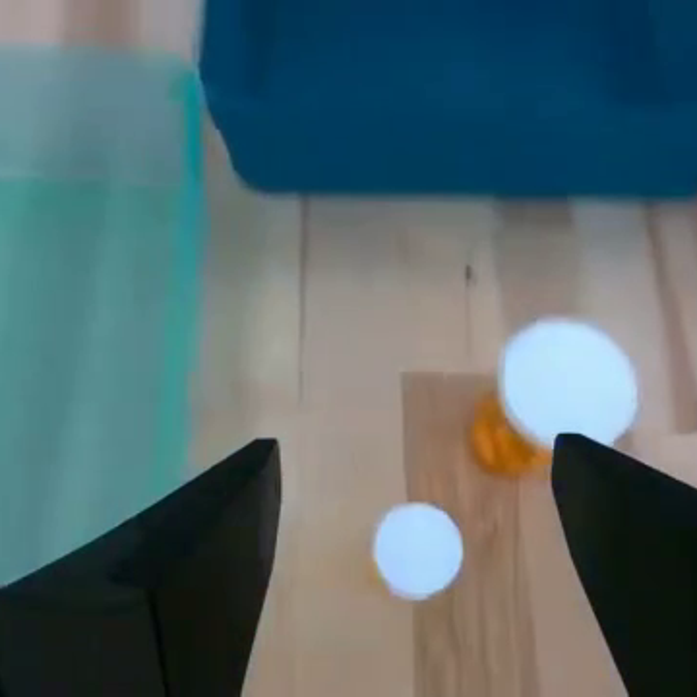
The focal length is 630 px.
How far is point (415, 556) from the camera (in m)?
0.180
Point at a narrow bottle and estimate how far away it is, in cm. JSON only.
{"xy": [417, 548], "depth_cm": 18.1}
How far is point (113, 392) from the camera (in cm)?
25.5
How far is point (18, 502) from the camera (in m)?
0.236
